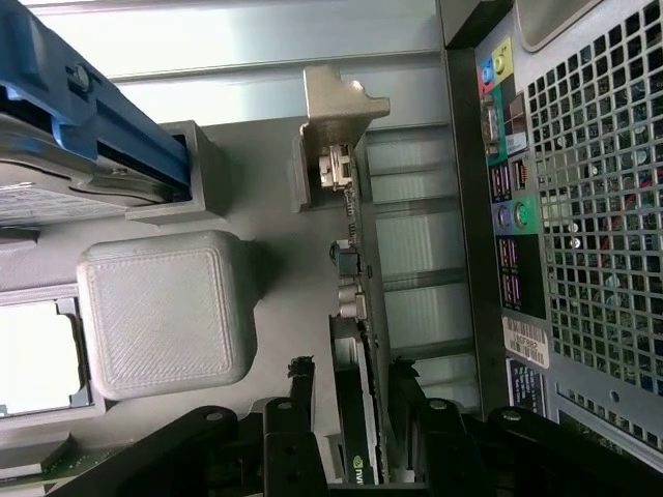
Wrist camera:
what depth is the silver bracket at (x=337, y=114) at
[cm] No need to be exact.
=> Around 9 cm
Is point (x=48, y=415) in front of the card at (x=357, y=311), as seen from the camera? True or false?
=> False
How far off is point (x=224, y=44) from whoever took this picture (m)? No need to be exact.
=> Around 0.21 m
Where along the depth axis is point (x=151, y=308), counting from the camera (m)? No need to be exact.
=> Around 0.07 m
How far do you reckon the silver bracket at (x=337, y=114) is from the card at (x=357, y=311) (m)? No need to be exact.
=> Around 0.07 m
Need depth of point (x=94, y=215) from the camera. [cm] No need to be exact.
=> Around 19 cm
